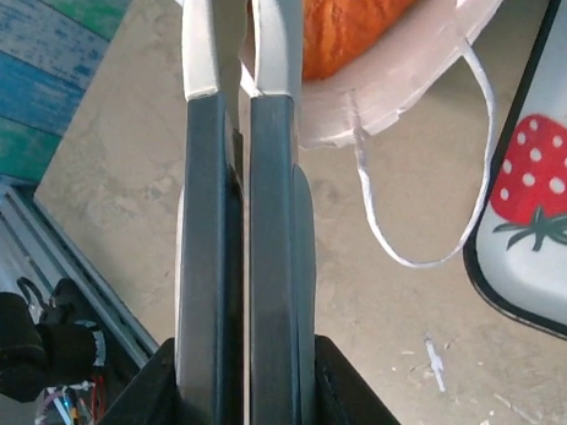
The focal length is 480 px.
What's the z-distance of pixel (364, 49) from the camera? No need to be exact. About 32 centimeters from the camera.
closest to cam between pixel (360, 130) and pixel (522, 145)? Pixel (360, 130) is closer to the camera.
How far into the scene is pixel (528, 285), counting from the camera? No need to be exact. Close to 31 centimeters.
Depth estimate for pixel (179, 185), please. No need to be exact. 49 centimeters, roughly.
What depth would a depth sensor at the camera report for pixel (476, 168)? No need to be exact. The camera is 34 centimeters from pixel (476, 168).
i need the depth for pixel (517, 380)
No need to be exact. I'd say 31 centimeters.
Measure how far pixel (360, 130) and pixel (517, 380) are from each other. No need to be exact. It's about 18 centimeters.
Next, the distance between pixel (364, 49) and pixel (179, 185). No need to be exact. I get 25 centimeters.
